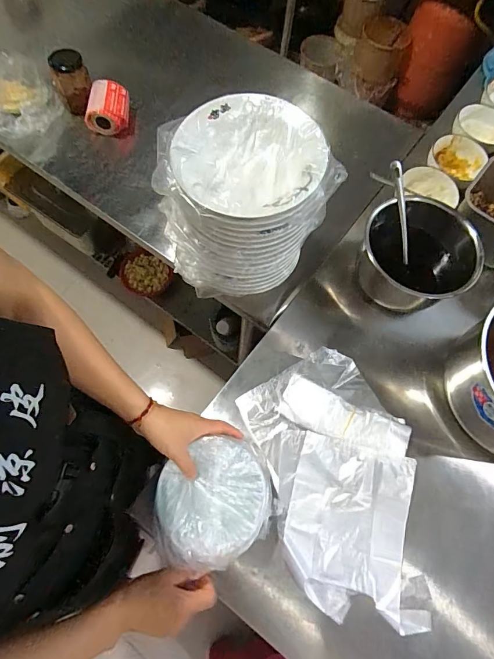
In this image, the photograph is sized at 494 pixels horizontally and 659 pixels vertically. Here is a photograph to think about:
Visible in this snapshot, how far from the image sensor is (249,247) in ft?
1.71

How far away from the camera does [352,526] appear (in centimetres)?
57.1

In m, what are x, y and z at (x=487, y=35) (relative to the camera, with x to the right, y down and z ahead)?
(1.035, -1.265, 1.652)

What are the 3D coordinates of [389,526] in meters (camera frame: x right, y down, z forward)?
(0.211, 0.293, 0.572)

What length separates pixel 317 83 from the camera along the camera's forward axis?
94.1cm

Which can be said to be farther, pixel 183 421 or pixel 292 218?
pixel 183 421

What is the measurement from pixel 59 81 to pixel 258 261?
2.162ft

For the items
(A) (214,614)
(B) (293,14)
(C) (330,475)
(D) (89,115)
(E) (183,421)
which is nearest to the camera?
(E) (183,421)

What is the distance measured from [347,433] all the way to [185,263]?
366 mm

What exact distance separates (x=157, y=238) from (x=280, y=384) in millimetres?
375

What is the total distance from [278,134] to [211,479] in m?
0.48

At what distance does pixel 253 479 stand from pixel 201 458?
75 mm

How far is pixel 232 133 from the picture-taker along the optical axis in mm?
521

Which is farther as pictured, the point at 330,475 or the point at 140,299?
the point at 140,299

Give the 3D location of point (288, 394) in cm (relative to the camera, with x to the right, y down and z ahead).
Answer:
(6.7, 10.6, 62.4)

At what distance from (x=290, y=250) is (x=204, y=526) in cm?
39.5

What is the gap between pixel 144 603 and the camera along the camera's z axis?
1.556 feet

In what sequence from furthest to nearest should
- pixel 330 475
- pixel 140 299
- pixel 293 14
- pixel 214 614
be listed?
1. pixel 293 14
2. pixel 140 299
3. pixel 214 614
4. pixel 330 475

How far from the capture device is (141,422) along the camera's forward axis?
0.49 meters

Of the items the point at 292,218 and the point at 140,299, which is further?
the point at 140,299

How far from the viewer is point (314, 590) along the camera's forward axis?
539 millimetres

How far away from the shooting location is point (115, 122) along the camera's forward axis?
817 millimetres

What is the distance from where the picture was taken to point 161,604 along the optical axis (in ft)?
1.57
